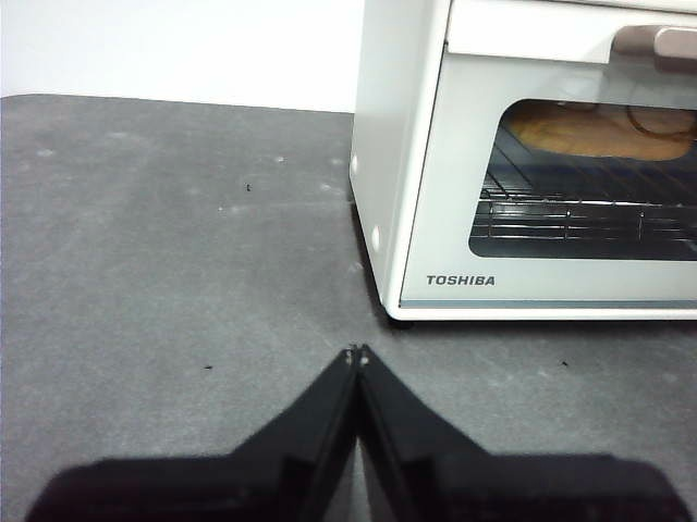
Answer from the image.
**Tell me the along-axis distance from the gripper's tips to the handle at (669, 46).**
114 mm

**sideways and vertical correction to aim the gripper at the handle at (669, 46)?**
126 mm to the right; 83 mm up

